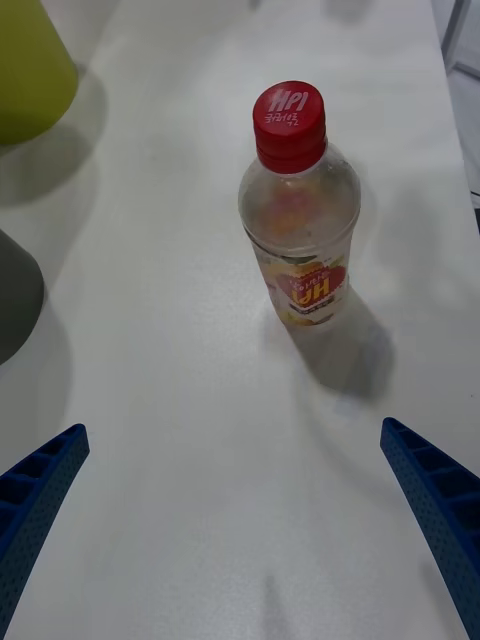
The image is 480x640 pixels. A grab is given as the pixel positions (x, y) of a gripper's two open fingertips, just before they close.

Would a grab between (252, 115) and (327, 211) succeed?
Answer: Yes

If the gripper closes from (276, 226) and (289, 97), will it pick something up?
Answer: Yes

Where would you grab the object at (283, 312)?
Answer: [[231, 165], [362, 150]]

